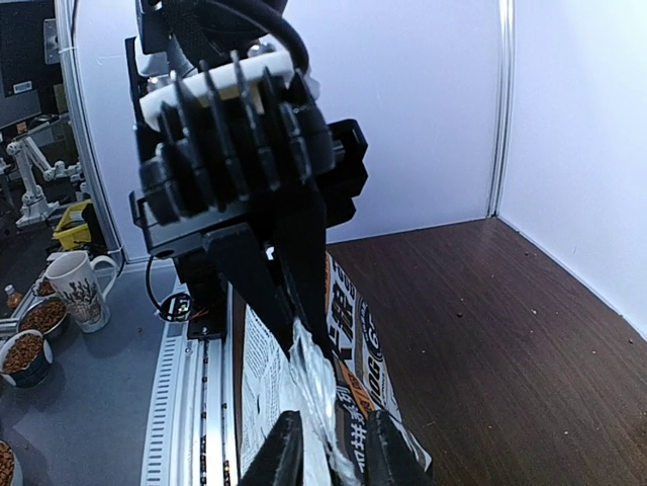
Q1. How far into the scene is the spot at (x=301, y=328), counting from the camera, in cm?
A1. 13.2 centimetres

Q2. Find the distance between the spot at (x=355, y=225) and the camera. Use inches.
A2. 33.3 inches

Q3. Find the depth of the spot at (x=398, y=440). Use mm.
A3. 72 millimetres

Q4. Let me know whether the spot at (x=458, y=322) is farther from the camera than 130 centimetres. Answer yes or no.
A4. no

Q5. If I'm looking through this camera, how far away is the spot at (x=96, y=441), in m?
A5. 0.346 metres

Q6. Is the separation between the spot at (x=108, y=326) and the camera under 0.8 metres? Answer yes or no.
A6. yes

